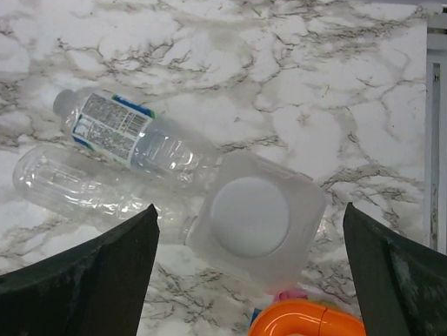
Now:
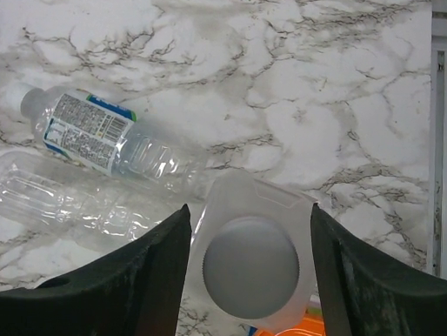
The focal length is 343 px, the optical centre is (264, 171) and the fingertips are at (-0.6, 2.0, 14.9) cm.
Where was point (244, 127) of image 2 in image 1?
[252, 129]
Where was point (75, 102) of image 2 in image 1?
[101, 100]
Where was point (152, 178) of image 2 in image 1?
[167, 169]
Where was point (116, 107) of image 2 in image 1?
[137, 106]
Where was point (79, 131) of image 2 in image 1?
[104, 125]
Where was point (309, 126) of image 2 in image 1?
[312, 129]
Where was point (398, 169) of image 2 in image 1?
[396, 170]
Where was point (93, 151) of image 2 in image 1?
[115, 143]
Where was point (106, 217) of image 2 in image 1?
[123, 206]
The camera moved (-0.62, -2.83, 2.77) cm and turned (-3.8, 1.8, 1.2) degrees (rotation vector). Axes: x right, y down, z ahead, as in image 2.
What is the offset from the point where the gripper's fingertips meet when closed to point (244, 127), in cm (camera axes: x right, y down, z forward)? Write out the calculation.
Match in image 1: (252, 129)
Lens distortion: small
Without the rotation = (252, 129) rotated by (3.8, -1.8, -1.2) degrees = (240, 106)
Shift in y = 106 - 127 = -21 px
Pixels from centre = 106 - 171 = -65 px
Depth = (focal length * move down - pixels from centre * move ahead) / shift = (343 * (-2.83) - (-65) * 2.77) / (-21) = (-970.69 - (-180.05)) / (-21) = -790.64 / (-21) = 37.6 cm
Right of the camera = (x - centre x) * depth / focal length = (244 - 264) * 37.6 / 343 = -2.2 cm
Down from the camera = (y - centre y) * depth / focal length = (127 - 171) * 37.6 / 343 = -4.8 cm
From the fingertips = (right, down, depth) - fingertips = (-2.2, -4.8, 37.6) - (-0.6, 2.0, 14.9) = (-1.6, -6.8, 22.7) cm
Between the fingers? no
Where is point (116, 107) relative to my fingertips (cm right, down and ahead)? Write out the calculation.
Match in image 1: (137, 106)
Lens distortion: small
Without the rotation = (137, 106) rotated by (3.8, -1.8, -1.2) degrees = (121, 84)
Shift in y = 84 - 107 = -23 px
Pixels from centre = 84 - 171 = -87 px
Depth = (focal length * move down - pixels from centre * move ahead) / shift = (343 * (-2.83) - (-87) * 2.77) / (-23) = (-970.69 - (-240.99)) / (-23) = -729.7 / (-23) = 31.7 cm
Right of the camera = (x - centre x) * depth / focal length = (116 - 264) * 31.7 / 343 = -13.7 cm
Down from the camera = (y - centre y) * depth / focal length = (107 - 171) * 31.7 / 343 = -5.9 cm
From the fingertips = (right, down, depth) - fingertips = (-13.7, -5.9, 31.7) - (-0.6, 2.0, 14.9) = (-13.1, -7.9, 16.8) cm
Between the fingers? no
